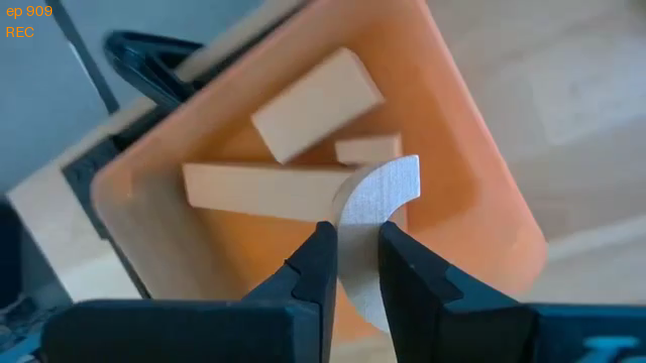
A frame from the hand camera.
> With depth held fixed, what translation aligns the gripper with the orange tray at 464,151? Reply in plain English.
Move 2.5 in right and 0.5 in up to align with the orange tray at 464,151.
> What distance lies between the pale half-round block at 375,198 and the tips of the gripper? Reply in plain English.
roughly 0.7 in
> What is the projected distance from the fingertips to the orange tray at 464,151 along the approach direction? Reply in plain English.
Close to 2.9 in.
